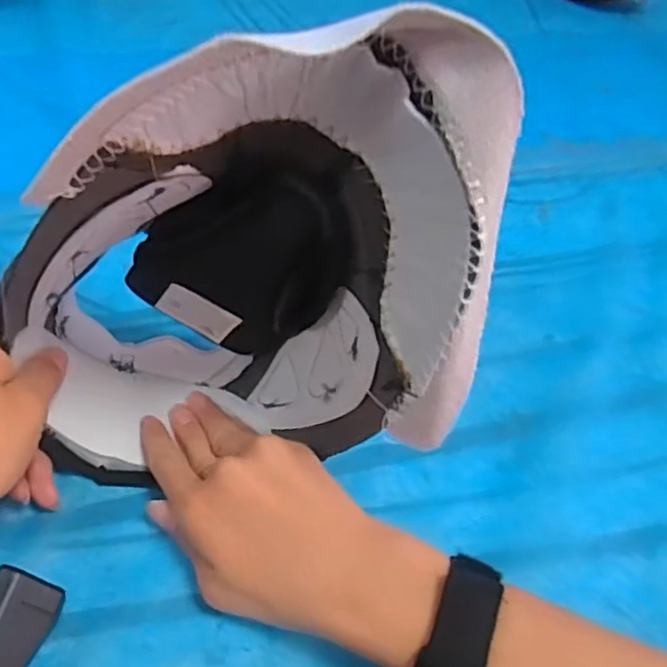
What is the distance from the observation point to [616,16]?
1.153 meters

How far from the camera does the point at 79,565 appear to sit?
313 millimetres

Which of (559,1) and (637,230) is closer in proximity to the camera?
(637,230)

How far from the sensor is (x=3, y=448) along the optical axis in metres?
0.276

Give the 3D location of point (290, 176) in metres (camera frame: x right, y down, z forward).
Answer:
(-0.019, -0.060, 0.269)

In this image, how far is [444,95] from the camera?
0.218 metres

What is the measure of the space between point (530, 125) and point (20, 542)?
0.695 metres

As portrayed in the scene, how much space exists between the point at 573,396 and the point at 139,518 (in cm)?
29.2

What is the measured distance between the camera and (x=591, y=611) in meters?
0.358

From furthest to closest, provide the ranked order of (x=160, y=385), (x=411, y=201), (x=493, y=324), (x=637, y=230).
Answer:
1. (x=637, y=230)
2. (x=493, y=324)
3. (x=160, y=385)
4. (x=411, y=201)

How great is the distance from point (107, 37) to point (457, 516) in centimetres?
66.2

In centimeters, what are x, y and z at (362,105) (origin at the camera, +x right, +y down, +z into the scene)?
(0.8, -7.7, 24.3)

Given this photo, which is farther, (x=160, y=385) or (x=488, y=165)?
(x=160, y=385)

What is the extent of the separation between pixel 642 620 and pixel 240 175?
301 millimetres

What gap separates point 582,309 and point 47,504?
1.323ft

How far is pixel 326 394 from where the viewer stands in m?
0.350

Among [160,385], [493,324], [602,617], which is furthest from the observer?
[493,324]

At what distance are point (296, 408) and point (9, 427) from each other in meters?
0.155

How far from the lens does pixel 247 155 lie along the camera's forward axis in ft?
0.869

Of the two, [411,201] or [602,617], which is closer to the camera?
[411,201]

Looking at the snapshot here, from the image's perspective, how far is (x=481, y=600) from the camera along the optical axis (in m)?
0.270

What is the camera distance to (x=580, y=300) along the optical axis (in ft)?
1.780

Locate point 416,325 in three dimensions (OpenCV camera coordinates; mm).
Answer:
(31, -2, 271)
